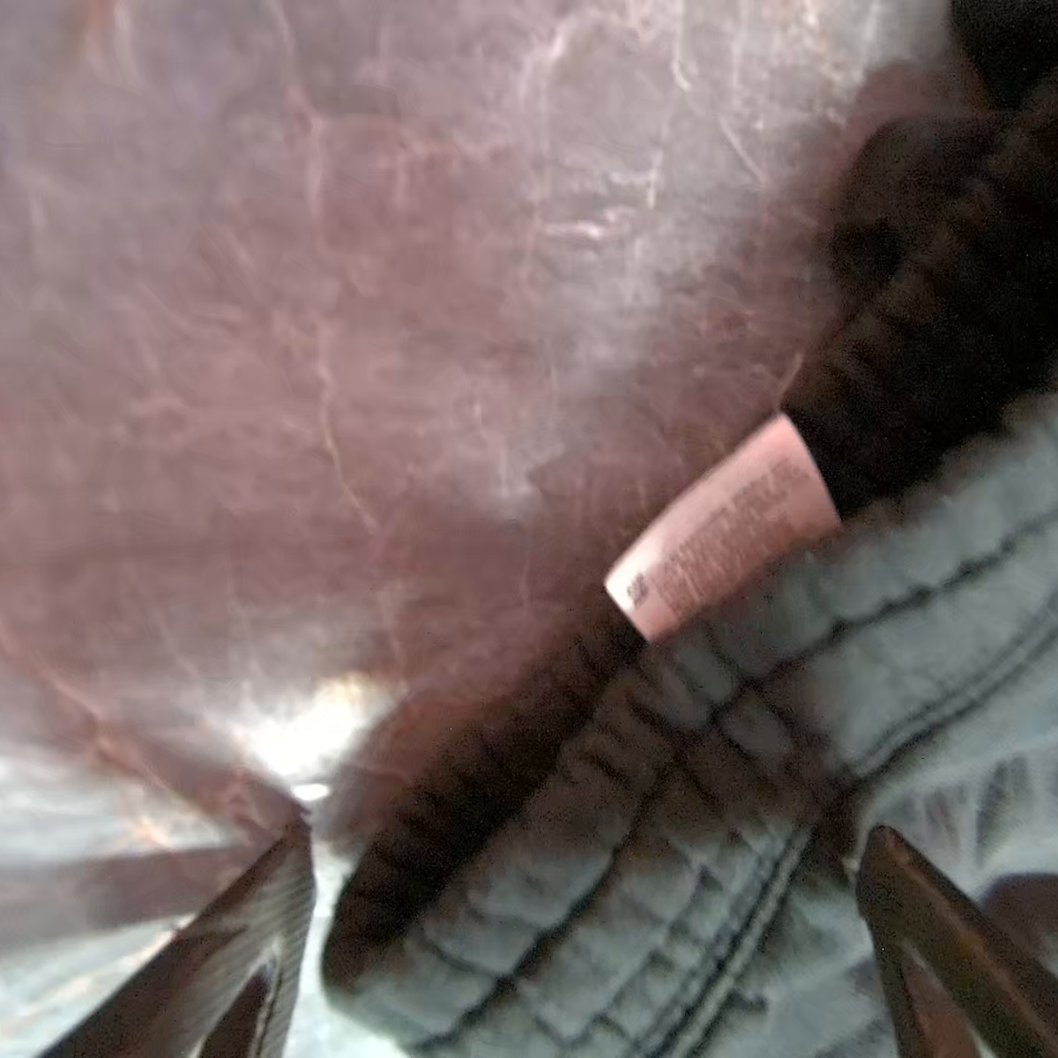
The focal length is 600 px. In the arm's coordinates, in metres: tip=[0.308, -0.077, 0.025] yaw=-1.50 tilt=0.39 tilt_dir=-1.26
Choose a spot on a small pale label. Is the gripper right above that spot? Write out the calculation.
Small pale label: at (722, 525)
Going straight down, the gripper lands at: (582, 869)
Error right in the picture ≈ 0.026 m
Error up in the picture ≈ 0.048 m
Picture right, in the arm's axes = (cos(yaw), sin(yaw)) = (cos(-1.50), sin(-1.50)) = (0.071, -0.997)
Picture up, in the arm's axes = (-sin(yaw), cos(yaw)) = (0.997, 0.071)
Move = error right · picture right + error up · picture up = 0.026 · (0.071, -0.997) + 0.048 · (0.997, 0.071) = (0.050, -0.023) m
New position = tip + move = (0.308, -0.077) + (0.050, -0.023) = (0.358, -0.100) m
Length of the move = √(0.050² + (-0.023)²) = 0.055 m
Lined up (within 0.02 m)? 0.055 ≥ 0.02, so no
